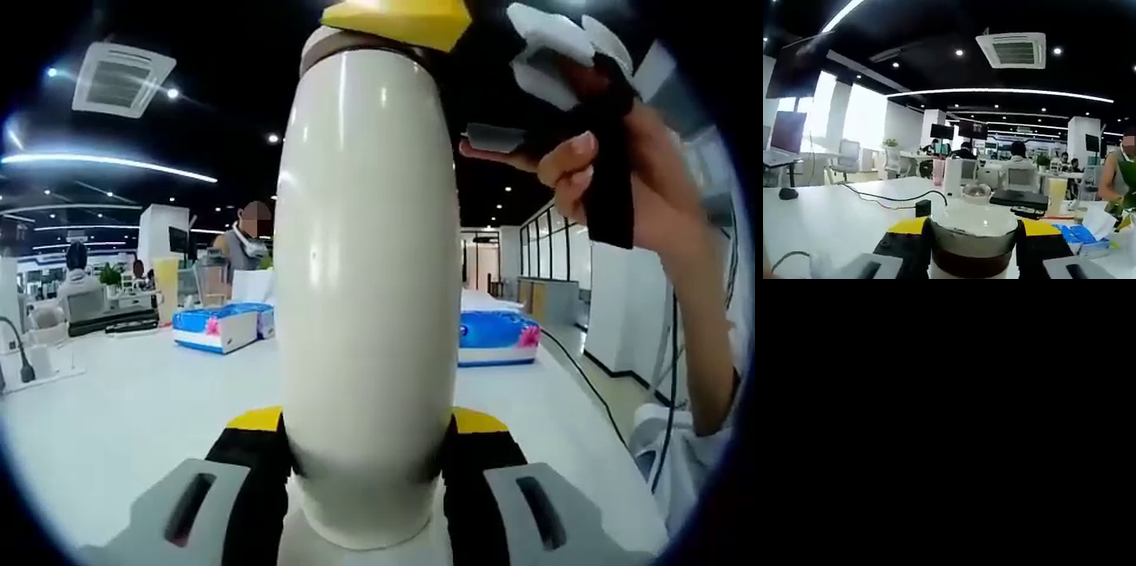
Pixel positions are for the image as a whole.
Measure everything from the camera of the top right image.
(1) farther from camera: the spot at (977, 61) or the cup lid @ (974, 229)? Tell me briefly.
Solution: The spot at (977, 61) is the farther one.
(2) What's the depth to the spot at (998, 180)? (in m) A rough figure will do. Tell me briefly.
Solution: About 2.5 metres from the camera.
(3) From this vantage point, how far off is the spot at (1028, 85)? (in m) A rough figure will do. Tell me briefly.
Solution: Roughly 3.8 metres from the viewpoint.
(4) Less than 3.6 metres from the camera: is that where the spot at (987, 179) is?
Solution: Yes.
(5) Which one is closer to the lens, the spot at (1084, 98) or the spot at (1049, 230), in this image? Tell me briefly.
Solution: The spot at (1049, 230) is closest.
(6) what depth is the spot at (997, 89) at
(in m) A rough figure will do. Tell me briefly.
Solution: 4.1 metres.
